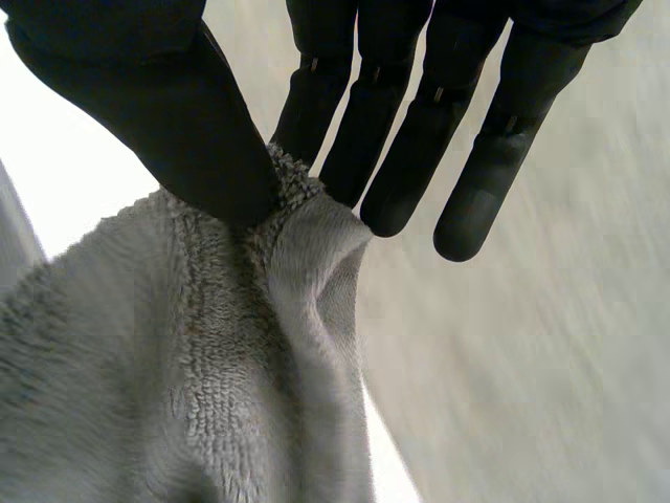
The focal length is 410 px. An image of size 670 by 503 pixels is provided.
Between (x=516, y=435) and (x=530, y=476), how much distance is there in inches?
2.24

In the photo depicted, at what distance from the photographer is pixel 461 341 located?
61.5 cm

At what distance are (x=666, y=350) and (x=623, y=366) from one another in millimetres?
53

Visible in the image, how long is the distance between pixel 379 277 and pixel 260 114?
0.368 m

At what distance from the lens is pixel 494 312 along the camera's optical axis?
0.600 meters

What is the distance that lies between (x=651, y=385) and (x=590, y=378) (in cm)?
6.8

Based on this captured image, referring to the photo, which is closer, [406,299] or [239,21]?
[406,299]

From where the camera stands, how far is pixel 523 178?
59.4cm

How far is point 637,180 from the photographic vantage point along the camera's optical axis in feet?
1.789

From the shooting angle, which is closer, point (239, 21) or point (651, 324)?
point (651, 324)

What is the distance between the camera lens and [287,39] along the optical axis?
74.1 cm

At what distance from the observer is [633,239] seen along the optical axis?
0.544 meters

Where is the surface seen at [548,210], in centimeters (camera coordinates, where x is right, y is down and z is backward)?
(30.7, -5.4, -58.1)

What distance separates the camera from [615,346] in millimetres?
546

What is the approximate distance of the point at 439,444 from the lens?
61.9cm

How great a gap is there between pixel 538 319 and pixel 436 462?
26.4cm

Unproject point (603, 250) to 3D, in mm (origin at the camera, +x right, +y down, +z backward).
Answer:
(370, 4, -555)

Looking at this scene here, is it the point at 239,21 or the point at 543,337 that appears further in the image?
the point at 239,21

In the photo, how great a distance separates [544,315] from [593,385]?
0.107 meters

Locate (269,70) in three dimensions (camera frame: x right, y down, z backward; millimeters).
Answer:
(-113, -323, -750)

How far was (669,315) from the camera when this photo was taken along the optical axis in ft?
1.727
